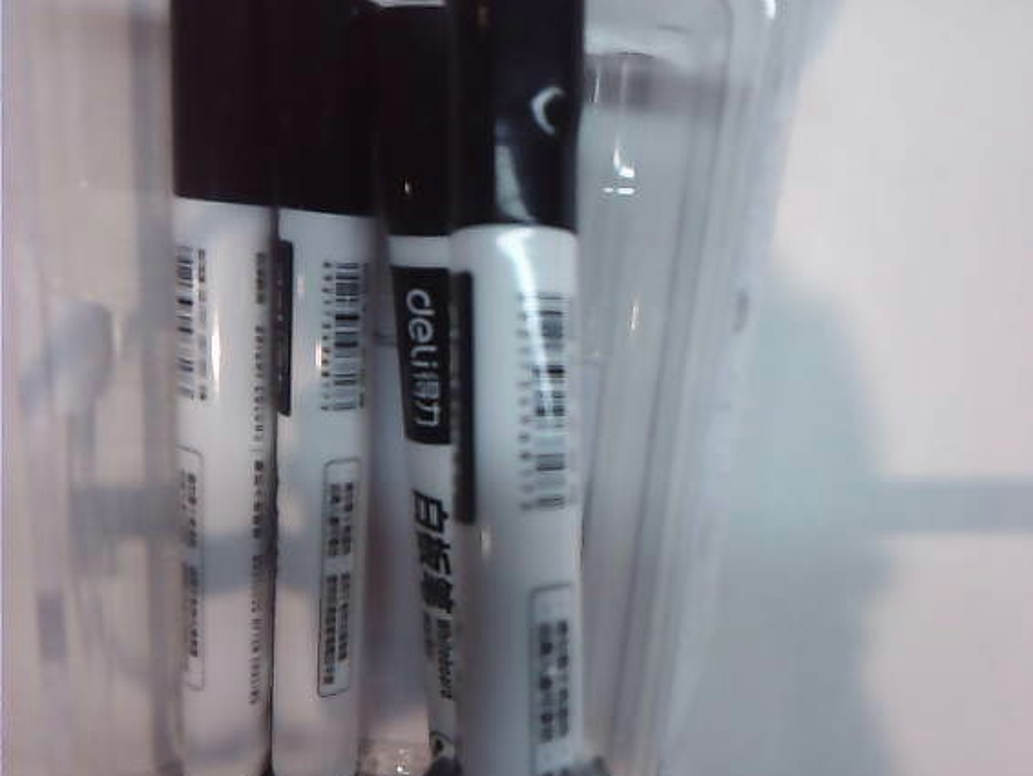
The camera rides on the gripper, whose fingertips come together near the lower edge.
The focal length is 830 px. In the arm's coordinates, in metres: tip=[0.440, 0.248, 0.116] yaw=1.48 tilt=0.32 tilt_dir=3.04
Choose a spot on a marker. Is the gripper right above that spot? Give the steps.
Marker: pixel (221, 132)
Spot straight below the gripper: (516, 758)
Gap right in the image ≈ -0.048 m
Gap up in the image ≈ 0.073 m
Image right, in the arm's axes = (cos(yaw), sin(yaw)) = (cos(1.48), sin(1.48)) = (0.091, 0.996)
Image up, in the arm's axes = (-sin(yaw), cos(yaw)) = (-0.996, 0.091)
Move = gap right × image right + gap up × image up = -0.048 × (0.091, 0.996) + 0.073 × (-0.996, 0.091) = (-0.077, -0.041) m
Target = tip + move = (0.440, 0.248) + (-0.077, -0.041) = (0.363, 0.207) m
Distance to move = √((-0.077)² + (-0.041)²) = 0.087 m
Lined up (within 0.02 m)? 0.087 ≥ 0.02, so no
